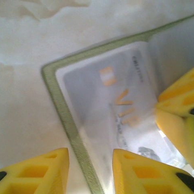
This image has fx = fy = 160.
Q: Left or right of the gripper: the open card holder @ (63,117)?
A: left
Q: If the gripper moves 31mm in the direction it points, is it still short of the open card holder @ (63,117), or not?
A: no
